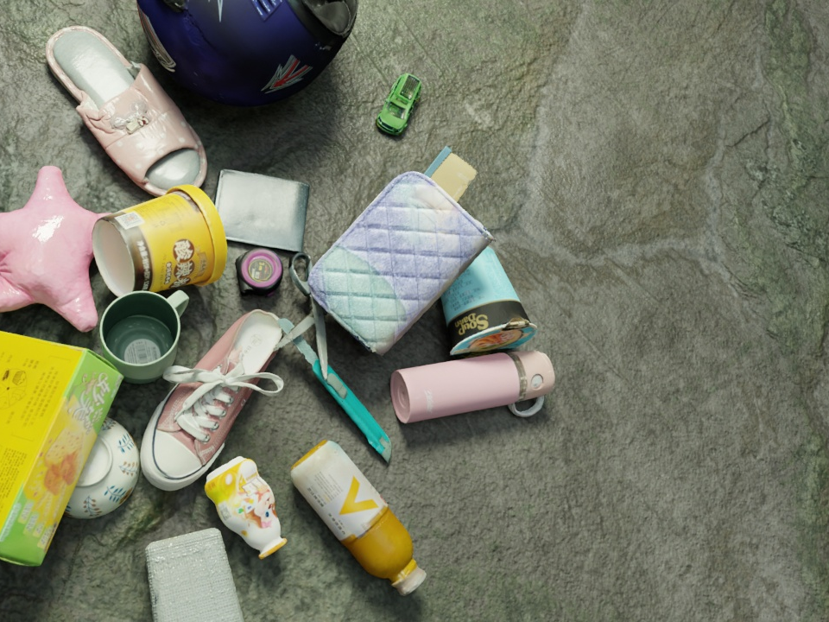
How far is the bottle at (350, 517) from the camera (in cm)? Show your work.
Edge pixels: (306, 453), (416, 590)
Actual span parallel to the image plane ≈ 19.7 cm
Apparent span = √((416 - 306)² + (590 - 453)²) = 176 px
Focal length ≈ 790 px
Depth = focal length · actual span / apparent span = 790 · 19.7 / 176 = 88.4 cm
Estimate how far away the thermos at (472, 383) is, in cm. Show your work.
Edge pixels: (391, 398), (554, 369)
Actual span parallel to the image plane ≈ 20.4 cm
Apparent span = √((554 - 391)² + (398 - 369)²) = 166 px
Depth = focal length · actual span / apparent span = 790 · 20.4 / 166 = 97.1 cm
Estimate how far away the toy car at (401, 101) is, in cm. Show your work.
Edge pixels: (414, 75), (385, 133)
Actual span parallel to the image plane ≈ 8.9 cm
Apparent span = √((414 - 385)² + (133 - 75)²) = 65 px
Depth = focal length · actual span / apparent span = 790 · 8.9 / 65 = 108.2 cm
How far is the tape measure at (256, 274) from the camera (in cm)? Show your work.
Edge pixels: (236, 271), (283, 271)
Actual span parallel to the image plane ≈ 5.8 cm
Apparent span = 283 - 236 = 47 px
Depth = focal length · actual span / apparent span = 790 · 5.8 / 47 = 97.5 cm
